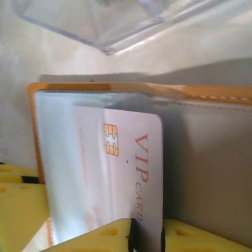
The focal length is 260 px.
From the hand's current position, the card holder near x=250, y=172 is to the right.
The distance between the lens and the card holder near x=250, y=172 is 2.8 inches.
Before approaching the white credit card near x=134, y=165, the arm must first move 0.2 inches left and 1.1 inches up.
